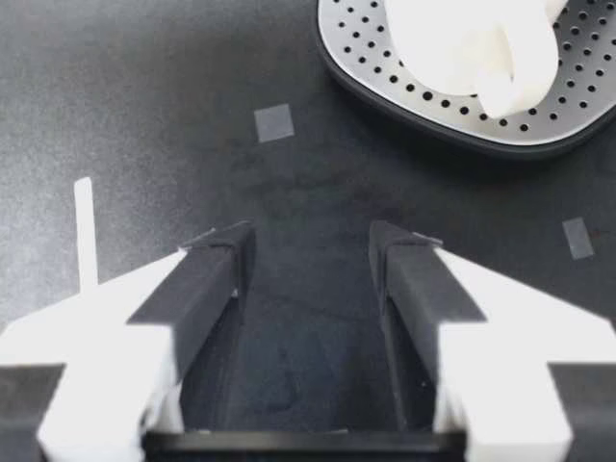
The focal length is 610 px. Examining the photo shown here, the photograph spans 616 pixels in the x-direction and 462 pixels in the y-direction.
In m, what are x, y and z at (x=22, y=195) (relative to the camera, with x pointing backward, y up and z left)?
(-0.336, 0.024, 0.155)

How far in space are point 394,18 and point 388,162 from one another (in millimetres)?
82

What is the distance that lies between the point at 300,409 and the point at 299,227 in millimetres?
89

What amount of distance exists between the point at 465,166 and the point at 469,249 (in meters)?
0.044

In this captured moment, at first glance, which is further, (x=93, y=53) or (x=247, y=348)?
(x=93, y=53)

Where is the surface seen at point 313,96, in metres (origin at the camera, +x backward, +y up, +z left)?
(-0.329, 0.077, -0.004)

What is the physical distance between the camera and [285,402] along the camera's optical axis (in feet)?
0.959

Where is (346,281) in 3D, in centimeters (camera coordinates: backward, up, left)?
(-30.3, -2.1, -2.0)

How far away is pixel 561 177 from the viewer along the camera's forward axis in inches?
11.91

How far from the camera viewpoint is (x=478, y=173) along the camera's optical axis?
308mm

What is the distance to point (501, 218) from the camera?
11.87 inches

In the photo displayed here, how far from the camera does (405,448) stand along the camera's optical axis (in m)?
0.061

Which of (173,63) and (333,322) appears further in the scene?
(173,63)

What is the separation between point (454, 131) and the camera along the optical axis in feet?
0.922

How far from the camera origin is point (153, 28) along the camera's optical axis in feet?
1.152

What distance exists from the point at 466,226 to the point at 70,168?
0.213m

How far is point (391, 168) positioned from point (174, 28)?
0.150 metres

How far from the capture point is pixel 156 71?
34.5 cm

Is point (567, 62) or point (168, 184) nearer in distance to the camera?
point (567, 62)

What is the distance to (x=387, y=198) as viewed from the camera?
31.1 centimetres

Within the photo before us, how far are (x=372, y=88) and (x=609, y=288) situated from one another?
0.146m
